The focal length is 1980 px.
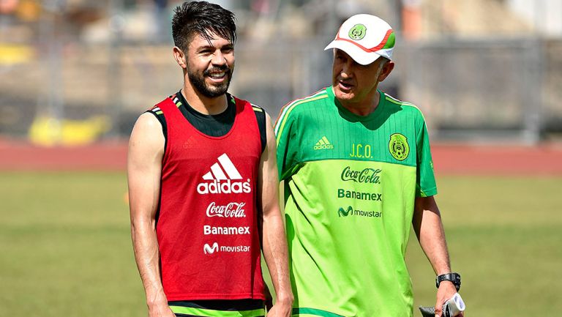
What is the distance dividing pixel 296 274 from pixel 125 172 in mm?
36216

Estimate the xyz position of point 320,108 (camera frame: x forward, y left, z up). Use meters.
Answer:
(9.70, -0.19, 0.24)

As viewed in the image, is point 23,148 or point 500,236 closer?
point 500,236

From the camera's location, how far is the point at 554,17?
6494 cm

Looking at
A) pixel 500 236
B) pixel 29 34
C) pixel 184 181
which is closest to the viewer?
pixel 184 181

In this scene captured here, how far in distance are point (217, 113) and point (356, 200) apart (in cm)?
101

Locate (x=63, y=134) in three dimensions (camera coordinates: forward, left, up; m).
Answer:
(54.25, 5.95, 0.66)

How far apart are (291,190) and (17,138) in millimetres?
46803

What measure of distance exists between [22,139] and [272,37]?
38.3ft

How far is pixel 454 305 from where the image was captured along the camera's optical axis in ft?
31.0

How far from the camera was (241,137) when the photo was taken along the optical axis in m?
8.81

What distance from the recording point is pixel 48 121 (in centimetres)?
5437

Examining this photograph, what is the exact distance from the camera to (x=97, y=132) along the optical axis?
180 feet

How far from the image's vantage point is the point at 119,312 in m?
18.3

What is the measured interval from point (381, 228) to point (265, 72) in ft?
150

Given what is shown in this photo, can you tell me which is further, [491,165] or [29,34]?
[29,34]

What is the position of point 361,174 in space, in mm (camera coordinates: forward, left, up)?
(9602, -391, -78)

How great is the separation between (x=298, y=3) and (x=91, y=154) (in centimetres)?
2051

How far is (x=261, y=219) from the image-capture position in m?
9.05

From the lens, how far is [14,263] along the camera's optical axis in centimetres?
2336

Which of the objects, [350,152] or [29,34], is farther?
[29,34]

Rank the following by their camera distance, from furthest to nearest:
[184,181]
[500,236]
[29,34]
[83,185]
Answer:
[29,34], [83,185], [500,236], [184,181]

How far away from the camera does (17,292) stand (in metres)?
20.1
